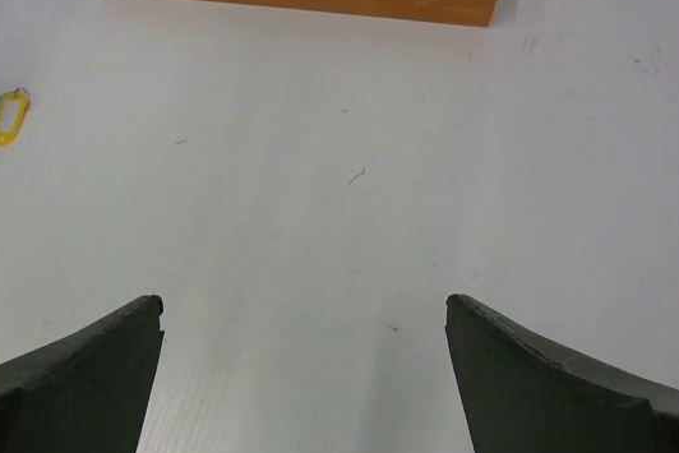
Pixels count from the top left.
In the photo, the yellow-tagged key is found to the left of the gripper.
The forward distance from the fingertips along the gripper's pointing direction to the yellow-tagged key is 262mm.
